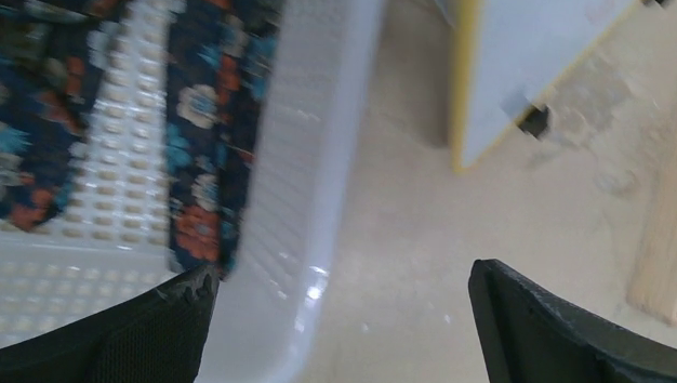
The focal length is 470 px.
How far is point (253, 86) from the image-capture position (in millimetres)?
284

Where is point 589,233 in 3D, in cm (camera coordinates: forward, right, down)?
(39.8, 22.5, 3.7)

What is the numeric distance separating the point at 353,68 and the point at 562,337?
0.507ft

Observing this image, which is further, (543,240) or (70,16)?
(543,240)

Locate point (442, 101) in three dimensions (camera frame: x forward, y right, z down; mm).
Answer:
(335, 77, -66)

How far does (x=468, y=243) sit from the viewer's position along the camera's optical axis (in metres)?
0.369

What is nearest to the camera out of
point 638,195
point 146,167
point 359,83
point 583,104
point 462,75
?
point 462,75

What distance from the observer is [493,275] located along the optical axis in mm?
135

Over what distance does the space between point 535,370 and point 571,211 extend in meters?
0.329

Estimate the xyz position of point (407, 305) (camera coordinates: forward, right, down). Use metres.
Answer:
(0.369, 0.055, 0.091)

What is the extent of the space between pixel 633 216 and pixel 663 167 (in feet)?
0.172

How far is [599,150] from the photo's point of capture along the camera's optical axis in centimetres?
38.0

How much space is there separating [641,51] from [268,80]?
1.024 feet

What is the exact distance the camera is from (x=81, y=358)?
0.273 ft

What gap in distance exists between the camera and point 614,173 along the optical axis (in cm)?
39.0

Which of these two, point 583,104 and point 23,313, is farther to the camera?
point 583,104

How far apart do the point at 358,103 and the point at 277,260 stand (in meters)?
0.098

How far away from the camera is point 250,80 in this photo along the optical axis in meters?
0.284

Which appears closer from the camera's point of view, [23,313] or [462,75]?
[462,75]

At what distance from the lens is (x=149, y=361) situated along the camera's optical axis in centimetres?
10.7

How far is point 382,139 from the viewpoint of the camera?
331 millimetres

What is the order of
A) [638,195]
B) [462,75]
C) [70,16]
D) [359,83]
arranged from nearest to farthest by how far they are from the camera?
[462,75] < [359,83] < [70,16] < [638,195]

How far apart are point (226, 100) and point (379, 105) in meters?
0.103
